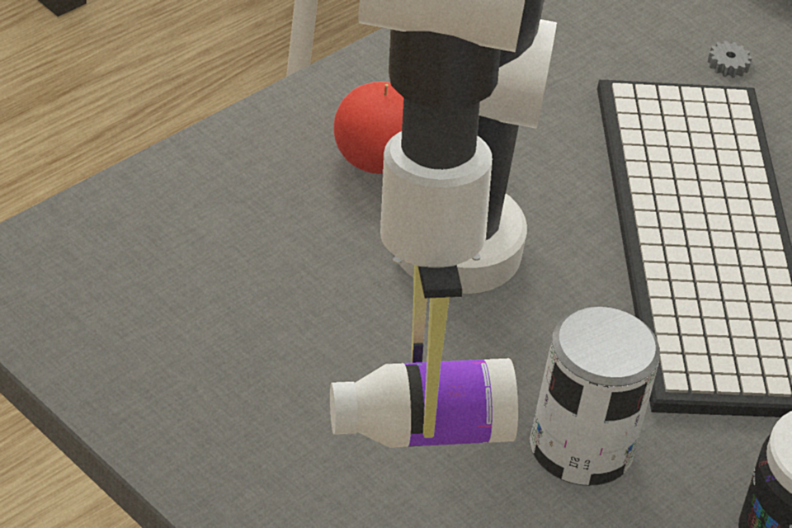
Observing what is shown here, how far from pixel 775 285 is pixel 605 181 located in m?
0.169

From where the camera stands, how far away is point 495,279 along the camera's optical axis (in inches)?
75.61

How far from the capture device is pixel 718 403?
6.089 feet

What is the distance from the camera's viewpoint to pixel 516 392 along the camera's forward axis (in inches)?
58.79

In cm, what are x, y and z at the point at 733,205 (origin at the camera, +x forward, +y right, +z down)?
(200.7, 26.2, -4.6)

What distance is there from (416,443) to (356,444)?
0.309 meters

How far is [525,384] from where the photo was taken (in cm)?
186.6

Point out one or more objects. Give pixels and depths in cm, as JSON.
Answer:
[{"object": "bottle", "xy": [400, 404], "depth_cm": 148.4}, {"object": "gear", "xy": [729, 59], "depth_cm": 214.7}]

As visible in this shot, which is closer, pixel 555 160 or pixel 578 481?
pixel 578 481

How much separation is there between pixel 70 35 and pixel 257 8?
10.55 inches

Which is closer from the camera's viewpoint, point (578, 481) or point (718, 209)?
point (578, 481)

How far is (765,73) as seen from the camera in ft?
7.073

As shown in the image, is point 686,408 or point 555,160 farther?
point 555,160

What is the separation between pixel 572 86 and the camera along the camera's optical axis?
2115mm

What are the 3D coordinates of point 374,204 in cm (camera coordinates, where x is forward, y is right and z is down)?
(198.5, -1.7, -4.6)

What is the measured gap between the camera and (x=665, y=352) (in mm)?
1884

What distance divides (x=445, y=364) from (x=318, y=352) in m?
0.370

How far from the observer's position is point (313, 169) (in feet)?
6.581
